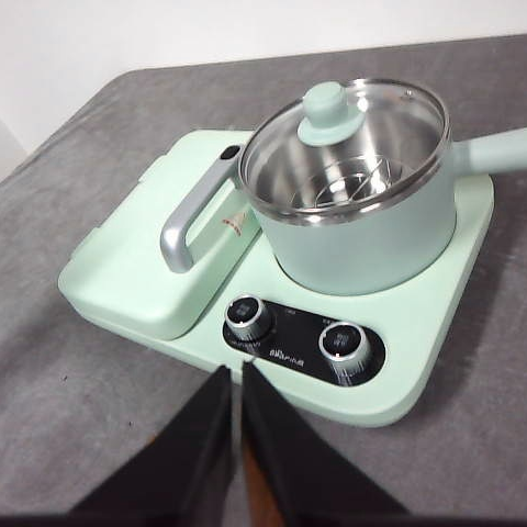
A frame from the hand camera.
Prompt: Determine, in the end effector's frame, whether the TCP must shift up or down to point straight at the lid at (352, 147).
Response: It's up in the gripper's frame.

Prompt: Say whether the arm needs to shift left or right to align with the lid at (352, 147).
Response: It's right for the lid at (352, 147).

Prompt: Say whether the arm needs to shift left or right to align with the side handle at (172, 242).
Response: It's left for the side handle at (172, 242).

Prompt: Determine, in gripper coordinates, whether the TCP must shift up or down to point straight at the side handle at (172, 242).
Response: You'd move down.

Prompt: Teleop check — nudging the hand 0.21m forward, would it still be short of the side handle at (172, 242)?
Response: yes

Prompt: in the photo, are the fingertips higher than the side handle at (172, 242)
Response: No.

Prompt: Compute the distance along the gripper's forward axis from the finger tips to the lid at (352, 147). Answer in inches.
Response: About 9.7in, forward only.

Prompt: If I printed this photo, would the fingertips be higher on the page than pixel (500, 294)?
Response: No.

